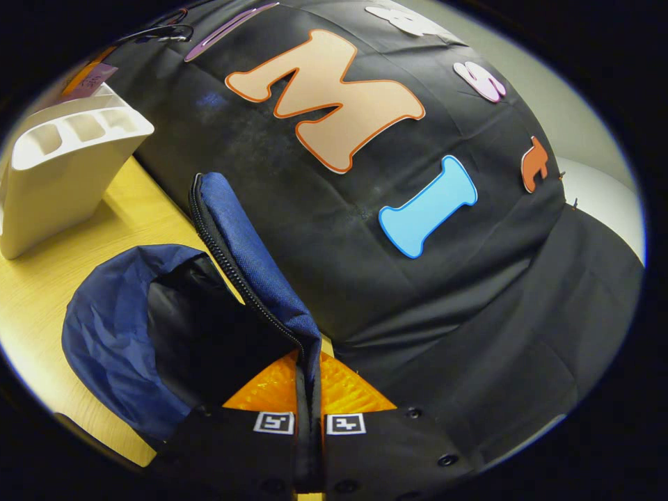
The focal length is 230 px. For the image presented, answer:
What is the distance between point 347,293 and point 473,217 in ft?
1.42

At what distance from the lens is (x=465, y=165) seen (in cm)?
47.6

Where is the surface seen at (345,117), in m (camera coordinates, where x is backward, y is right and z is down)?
(-0.400, 0.032, -0.325)

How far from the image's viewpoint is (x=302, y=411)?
0.07 m

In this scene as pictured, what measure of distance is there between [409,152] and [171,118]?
59.1cm

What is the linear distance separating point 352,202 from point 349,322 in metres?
0.38

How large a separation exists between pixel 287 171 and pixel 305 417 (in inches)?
18.64

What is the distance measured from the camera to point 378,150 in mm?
444

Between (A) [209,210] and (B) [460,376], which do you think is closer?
(A) [209,210]

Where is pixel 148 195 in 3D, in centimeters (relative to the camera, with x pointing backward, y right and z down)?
(-36.2, -41.7, -15.0)

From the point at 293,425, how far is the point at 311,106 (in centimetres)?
53.2

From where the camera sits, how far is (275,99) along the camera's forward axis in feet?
1.20

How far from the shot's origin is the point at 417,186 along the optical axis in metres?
0.48

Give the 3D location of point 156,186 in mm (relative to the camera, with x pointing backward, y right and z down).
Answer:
(-418, -454, -197)

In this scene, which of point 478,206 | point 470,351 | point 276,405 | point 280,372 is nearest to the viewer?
point 276,405

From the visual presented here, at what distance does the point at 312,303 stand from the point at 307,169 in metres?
0.38

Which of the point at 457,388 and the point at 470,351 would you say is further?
the point at 470,351

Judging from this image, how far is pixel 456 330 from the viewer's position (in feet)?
2.20

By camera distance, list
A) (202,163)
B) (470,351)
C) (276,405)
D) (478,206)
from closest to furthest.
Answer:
(276,405) → (202,163) → (478,206) → (470,351)

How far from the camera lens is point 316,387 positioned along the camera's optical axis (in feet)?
0.28

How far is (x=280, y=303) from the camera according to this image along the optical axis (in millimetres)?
107

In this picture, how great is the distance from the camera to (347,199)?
0.48 meters

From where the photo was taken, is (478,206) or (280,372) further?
(478,206)
